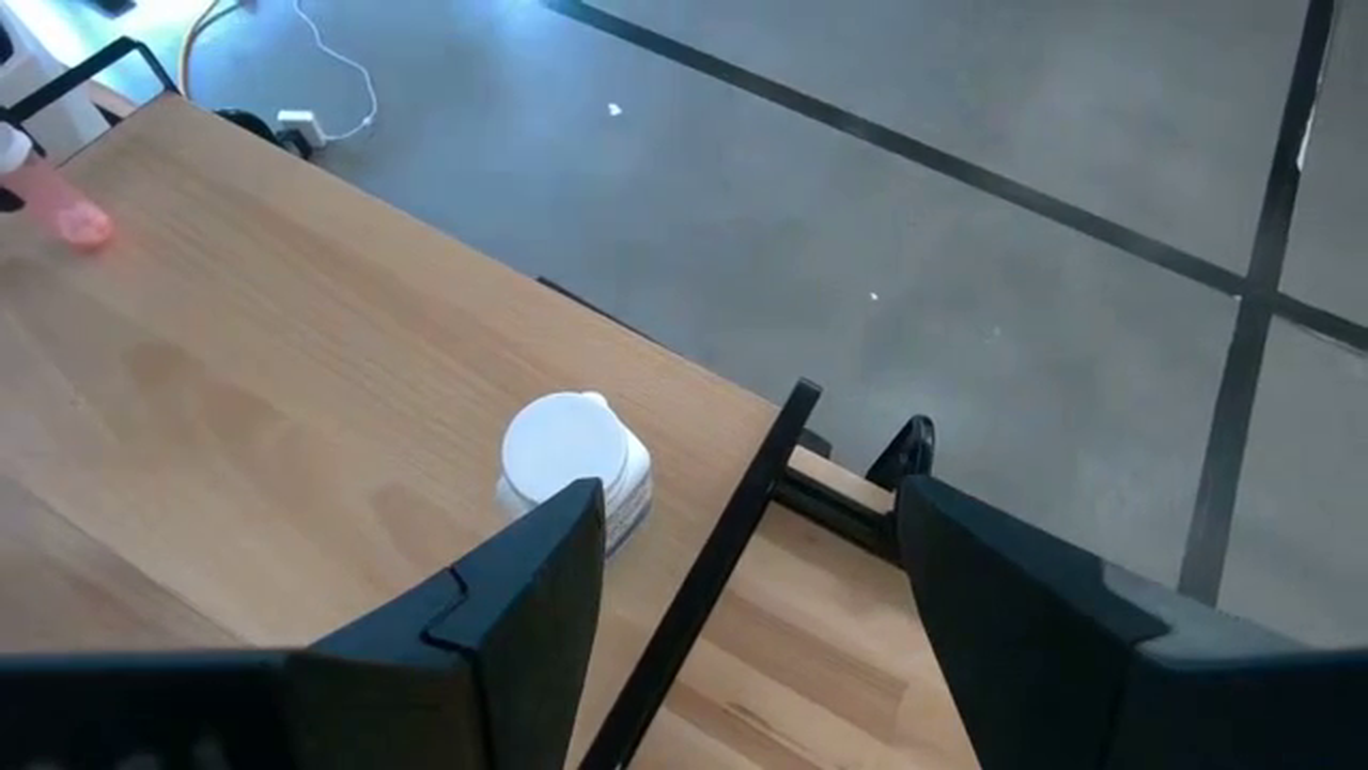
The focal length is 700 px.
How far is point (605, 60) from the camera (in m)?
1.873
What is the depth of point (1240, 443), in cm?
148.0
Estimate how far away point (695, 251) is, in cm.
160.6
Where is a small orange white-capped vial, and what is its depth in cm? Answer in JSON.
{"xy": [58, 204], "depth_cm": 32.2}
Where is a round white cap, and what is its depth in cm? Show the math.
Location: (567, 437)
Endpoints: (502, 458), (623, 430)
Size in the image = √((623 − 502)² + (458 − 430)²) = 124 px
Real size ≈ 3.9 cm
Distance = focal length × real size ÷ size in the image = 700 × 3.9 ÷ 124 = 22.0 cm
